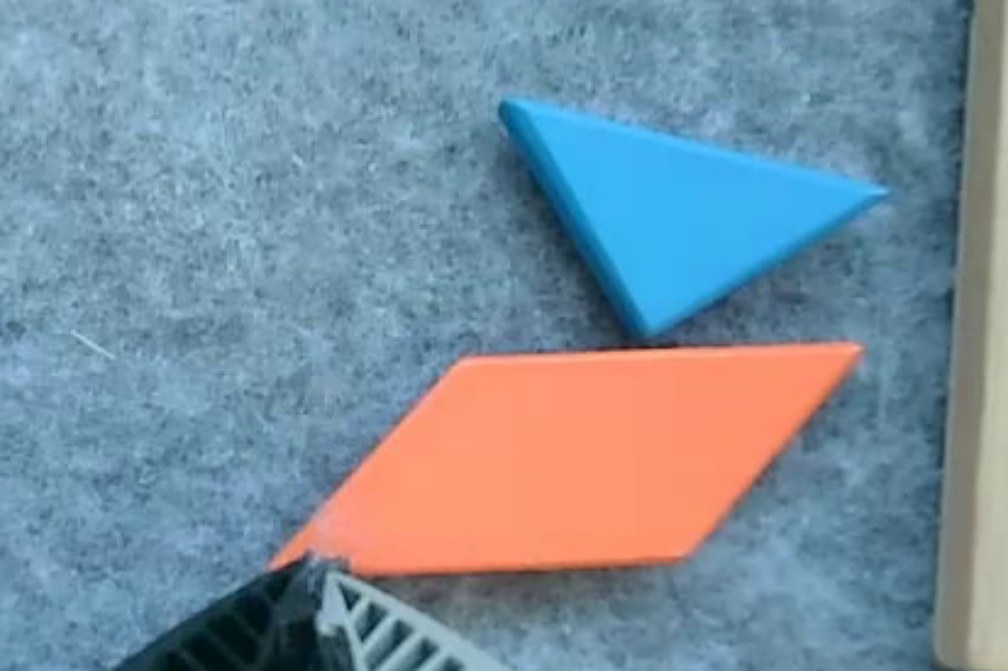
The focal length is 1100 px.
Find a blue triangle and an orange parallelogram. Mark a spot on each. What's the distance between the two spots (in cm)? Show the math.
Blue triangle: pixel (679, 208), depth ≈ 13.0 cm
Orange parallelogram: pixel (582, 464), depth ≈ 12.7 cm
Gap in the image plane ≈ 3.2 cm
Depth gap = 13.0 − 12.7 = 0.3 cm
Total distance = √(gap in the image plane² + depth gap²) = √(3.2² + 0.3²) = 3.2 cm
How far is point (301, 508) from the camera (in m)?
0.14
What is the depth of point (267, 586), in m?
0.12
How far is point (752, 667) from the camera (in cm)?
13.4
